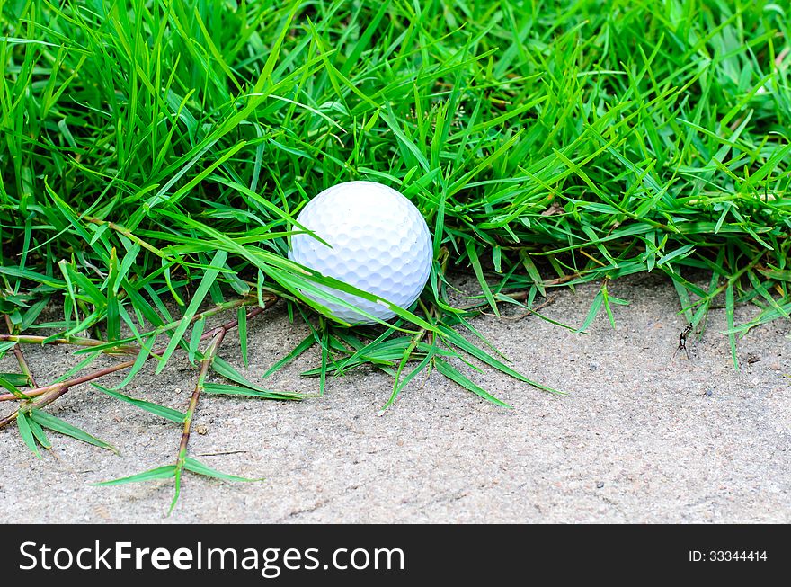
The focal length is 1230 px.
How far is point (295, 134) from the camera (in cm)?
40.2
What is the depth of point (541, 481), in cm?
33.4
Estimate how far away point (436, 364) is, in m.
0.37
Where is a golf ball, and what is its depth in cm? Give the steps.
Position in the image: (366, 246)
Edges: (317, 196), (416, 298)
Span in pixels = sqrt((416 - 317)^2 + (298 - 196)^2) = 142 px
Actual span ≈ 4.2 cm
Depth = focal length * actual span / span in pixels = 1230 * 4.2 / 142 = 36.4 cm
